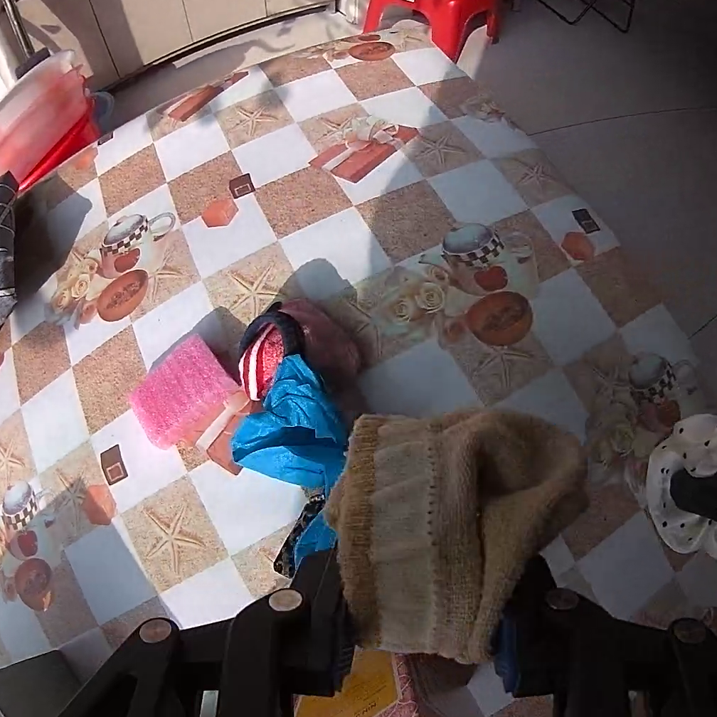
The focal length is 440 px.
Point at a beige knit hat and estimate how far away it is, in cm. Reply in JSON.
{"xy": [452, 528], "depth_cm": 8.3}
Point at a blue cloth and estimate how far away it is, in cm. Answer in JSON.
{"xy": [289, 435], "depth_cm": 23.5}
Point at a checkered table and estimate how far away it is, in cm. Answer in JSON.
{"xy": [304, 193], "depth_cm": 31.8}
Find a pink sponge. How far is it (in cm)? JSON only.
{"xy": [183, 391], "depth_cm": 25.1}
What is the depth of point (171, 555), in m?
0.25
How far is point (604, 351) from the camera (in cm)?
31.5
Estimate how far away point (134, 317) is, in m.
0.28
